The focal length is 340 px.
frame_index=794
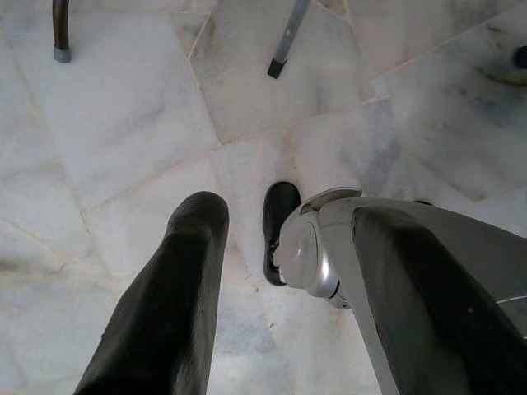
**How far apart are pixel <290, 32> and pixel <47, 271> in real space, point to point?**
I'd say 0.621 meters.

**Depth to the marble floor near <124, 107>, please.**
Its depth is about 0.616 meters.

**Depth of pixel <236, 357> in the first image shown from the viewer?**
About 0.656 meters from the camera.

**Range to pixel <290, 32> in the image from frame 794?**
The camera is 0.554 meters from pixel <290, 32> in the image from frame 794.

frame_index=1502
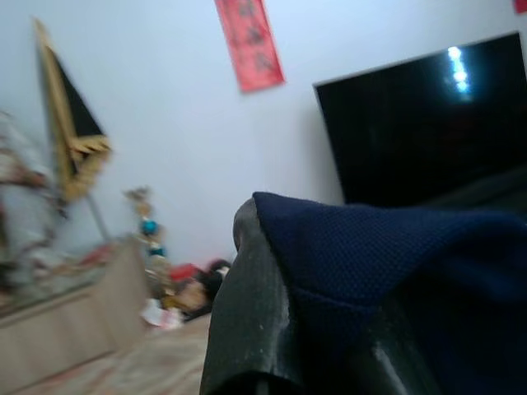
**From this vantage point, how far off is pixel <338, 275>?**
About 0.056 meters from the camera.

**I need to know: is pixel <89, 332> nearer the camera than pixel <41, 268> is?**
Yes.

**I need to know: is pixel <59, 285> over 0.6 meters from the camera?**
Yes.

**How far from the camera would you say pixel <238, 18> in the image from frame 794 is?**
0.610 meters, roughly.

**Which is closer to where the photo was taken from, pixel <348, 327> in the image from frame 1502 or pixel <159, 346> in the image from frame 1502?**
Pixel <348, 327> in the image from frame 1502 sits closer.

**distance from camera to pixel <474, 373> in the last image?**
It's roughly 0.072 meters from the lens.

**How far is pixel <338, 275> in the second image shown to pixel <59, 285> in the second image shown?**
Somewhere around 0.966 meters.

